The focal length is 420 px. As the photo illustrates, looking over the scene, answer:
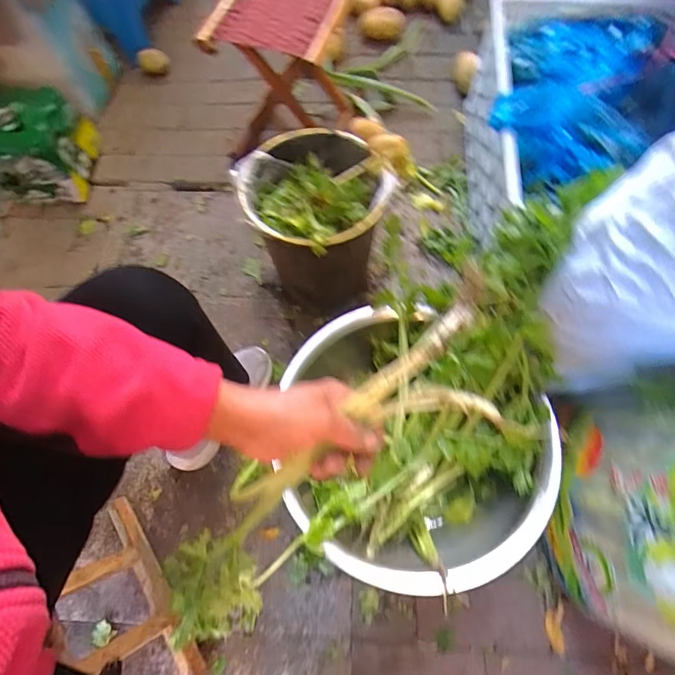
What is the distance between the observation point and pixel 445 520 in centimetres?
69.5

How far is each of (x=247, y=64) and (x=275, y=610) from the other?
1132mm

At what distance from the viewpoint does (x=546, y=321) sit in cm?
60.4

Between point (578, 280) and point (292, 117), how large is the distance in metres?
0.83

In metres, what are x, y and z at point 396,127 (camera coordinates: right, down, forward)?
(0.158, -0.563, 1.134)

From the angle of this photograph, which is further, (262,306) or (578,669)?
(262,306)

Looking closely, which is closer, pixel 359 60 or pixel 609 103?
pixel 609 103

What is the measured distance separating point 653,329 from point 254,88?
1.02 meters

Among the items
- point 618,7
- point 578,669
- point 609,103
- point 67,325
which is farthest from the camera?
point 618,7

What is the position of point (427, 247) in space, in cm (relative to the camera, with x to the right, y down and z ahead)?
(20.0, -20.2, 94.7)

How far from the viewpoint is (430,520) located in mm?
701

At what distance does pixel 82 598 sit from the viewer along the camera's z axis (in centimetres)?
67.6

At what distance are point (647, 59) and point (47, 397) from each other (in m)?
1.17

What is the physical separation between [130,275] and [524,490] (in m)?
0.59

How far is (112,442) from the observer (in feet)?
1.06

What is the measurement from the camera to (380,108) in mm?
1092

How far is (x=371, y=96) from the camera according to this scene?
3.585ft

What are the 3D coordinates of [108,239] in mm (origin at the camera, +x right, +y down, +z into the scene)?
(-537, -229, 992)

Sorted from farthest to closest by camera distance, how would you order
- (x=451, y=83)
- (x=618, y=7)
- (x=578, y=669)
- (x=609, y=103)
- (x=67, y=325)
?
(x=451, y=83) → (x=618, y=7) → (x=609, y=103) → (x=578, y=669) → (x=67, y=325)

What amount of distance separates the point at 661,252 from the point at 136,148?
115.7 centimetres

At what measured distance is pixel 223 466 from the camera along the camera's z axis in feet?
2.51

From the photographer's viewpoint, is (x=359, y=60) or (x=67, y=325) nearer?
(x=67, y=325)

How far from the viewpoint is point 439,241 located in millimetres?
941
